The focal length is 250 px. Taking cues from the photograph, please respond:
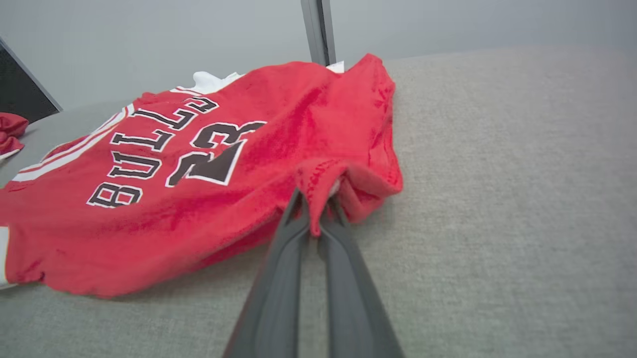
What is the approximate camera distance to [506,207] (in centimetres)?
13.9

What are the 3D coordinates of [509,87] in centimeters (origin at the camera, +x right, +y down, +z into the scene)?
(18.8, -8.7, 23.1)

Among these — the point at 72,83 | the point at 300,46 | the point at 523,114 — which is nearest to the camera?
the point at 523,114

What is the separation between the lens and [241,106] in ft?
0.834

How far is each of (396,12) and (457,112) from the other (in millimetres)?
447

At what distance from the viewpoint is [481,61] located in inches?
11.27

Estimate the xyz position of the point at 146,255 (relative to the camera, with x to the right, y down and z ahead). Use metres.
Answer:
(-0.111, 0.052, 0.154)

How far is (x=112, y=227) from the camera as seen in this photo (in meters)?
0.168

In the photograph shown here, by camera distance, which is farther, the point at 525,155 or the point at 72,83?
the point at 72,83

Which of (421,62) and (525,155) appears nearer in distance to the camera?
(525,155)

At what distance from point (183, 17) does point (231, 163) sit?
639 mm

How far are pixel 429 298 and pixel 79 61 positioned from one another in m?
1.089

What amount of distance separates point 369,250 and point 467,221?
0.059m

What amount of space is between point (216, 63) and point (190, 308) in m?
0.698

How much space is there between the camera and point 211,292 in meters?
0.133

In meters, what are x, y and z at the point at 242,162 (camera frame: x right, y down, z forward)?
(-0.054, -0.009, 0.175)

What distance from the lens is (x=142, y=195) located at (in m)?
0.189

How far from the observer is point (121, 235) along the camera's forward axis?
6.52 inches

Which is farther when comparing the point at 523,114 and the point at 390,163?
the point at 523,114

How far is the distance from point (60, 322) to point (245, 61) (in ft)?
2.159

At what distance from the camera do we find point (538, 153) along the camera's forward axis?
6.41 inches

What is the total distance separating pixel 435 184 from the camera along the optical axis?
157mm

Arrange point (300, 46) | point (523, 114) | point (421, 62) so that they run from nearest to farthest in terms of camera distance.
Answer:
point (523, 114), point (421, 62), point (300, 46)
